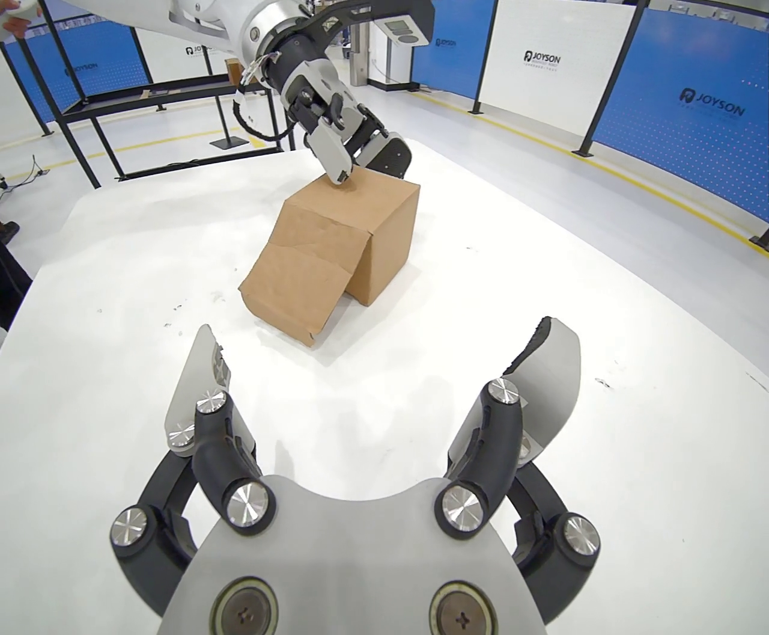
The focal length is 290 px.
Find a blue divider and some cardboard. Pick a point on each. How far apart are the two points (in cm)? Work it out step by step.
Blue divider: pixel (449, 65), depth ≈ 300.5 cm
Cardboard: pixel (337, 239), depth ≈ 20.8 cm
Offset in the image plane ≈ 286.8 cm
Depth offset = 300.5 − 20.8 = 279.7 cm
Total distance = √(offset in the image plane² + depth offset²) = √(286.8² + 279.7²) = 400.6 cm
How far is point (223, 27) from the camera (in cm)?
25.4
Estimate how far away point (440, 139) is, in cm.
253.0
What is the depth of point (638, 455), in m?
0.168
